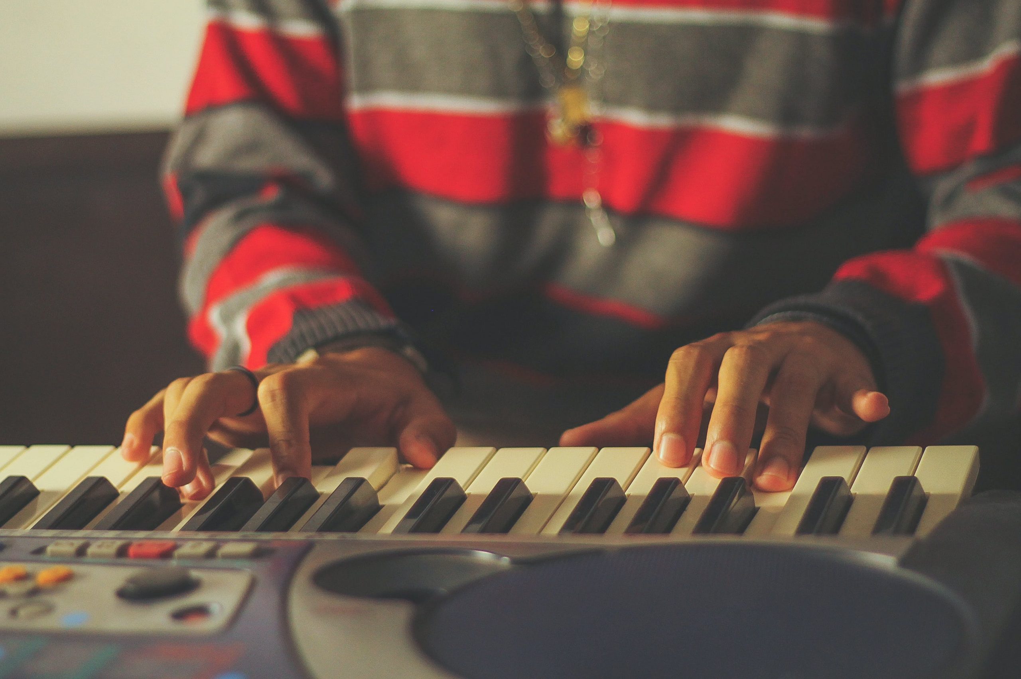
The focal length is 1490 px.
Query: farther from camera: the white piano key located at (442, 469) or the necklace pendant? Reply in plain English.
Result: The necklace pendant, by depth.
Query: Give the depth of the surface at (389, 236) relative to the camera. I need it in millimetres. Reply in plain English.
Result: Somewhere near 1031 mm.
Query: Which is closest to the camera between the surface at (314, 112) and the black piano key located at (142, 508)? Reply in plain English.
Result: the black piano key located at (142, 508)
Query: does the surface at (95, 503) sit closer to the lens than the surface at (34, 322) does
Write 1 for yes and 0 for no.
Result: 1
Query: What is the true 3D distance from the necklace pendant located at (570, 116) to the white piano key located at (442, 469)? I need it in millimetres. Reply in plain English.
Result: ~391 mm
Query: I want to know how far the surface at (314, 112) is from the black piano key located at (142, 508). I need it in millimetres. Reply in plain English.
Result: Best guess: 474 mm.
